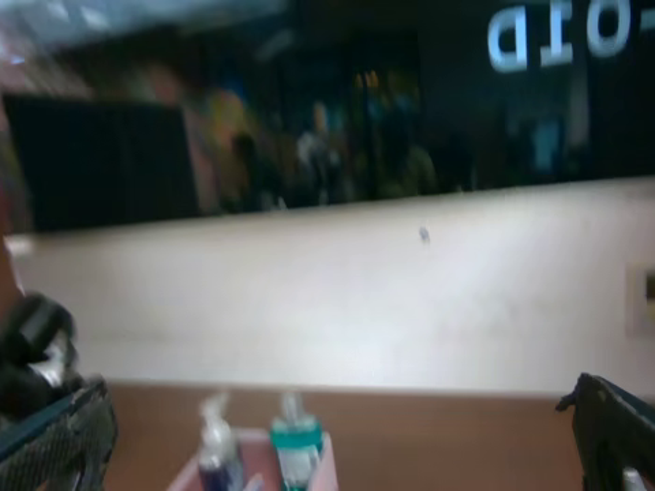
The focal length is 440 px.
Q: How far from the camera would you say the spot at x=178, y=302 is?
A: From the lens, the spot at x=178, y=302 is about 102.4 cm away.
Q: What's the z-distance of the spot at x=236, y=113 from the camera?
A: The depth of the spot at x=236, y=113 is 90.5 cm.
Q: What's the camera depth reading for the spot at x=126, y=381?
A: The distance between the lens and the spot at x=126, y=381 is 111.9 cm.
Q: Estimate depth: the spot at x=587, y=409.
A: From the lens, the spot at x=587, y=409 is about 8.8 cm away.
